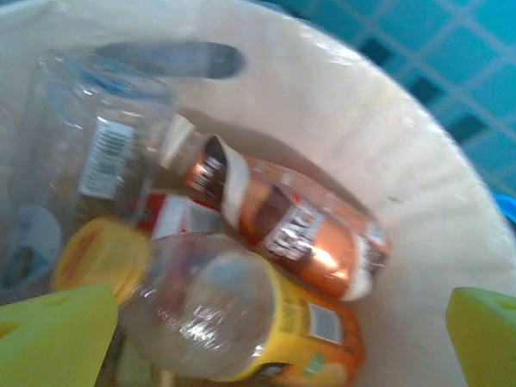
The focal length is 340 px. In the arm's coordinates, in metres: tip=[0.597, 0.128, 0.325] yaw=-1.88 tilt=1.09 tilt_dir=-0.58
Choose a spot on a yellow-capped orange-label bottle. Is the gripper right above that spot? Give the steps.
Yellow-capped orange-label bottle: pixel (233, 317)
Spot straight below the gripper: (207, 331)
Gap right in the image ≈ 0.011 m
Gap up in the image ≈ 0.007 m
Image right, in the arm's axes = (cos(yaw), sin(yaw)) = (cos(-1.88), sin(-1.88)) = (-0.304, -0.953)
Image up, in the arm's axes = (-sin(yaw), cos(yaw)) = (0.953, -0.304)
Move = gap right × image right + gap up × image up = 0.011 × (-0.304, -0.953) + 0.007 × (0.953, -0.304) = (0.003, -0.013) m
New position = tip + move = (0.597, 0.128) + (0.003, -0.013) = (0.600, 0.115) m
Length of the move = √(0.003² + (-0.013)²) = 0.013 m
Lined up (within 0.02 m)? 0.013 < 0.02, so yes
